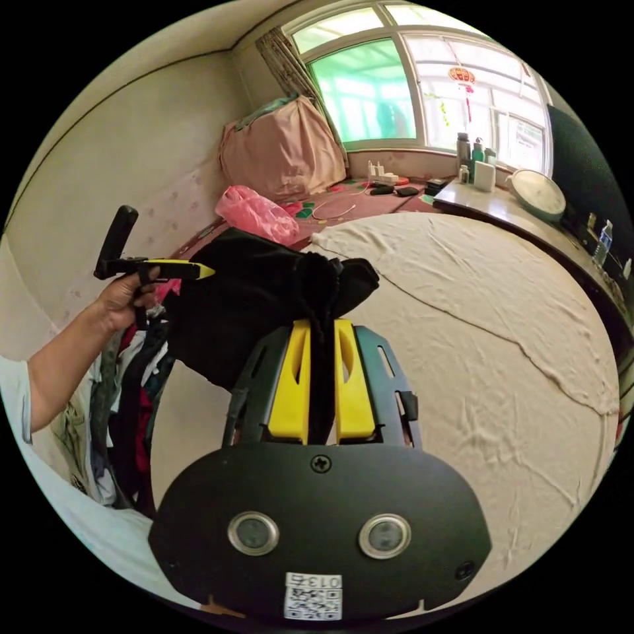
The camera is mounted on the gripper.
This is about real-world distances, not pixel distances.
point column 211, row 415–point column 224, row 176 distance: 228 centimetres
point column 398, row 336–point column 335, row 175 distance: 152 centimetres
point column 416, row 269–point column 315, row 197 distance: 116 centimetres
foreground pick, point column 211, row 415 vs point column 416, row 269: point column 211, row 415
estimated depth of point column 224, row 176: 148 centimetres
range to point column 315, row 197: 119 centimetres
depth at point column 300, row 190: 120 centimetres
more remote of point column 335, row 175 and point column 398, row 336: point column 335, row 175
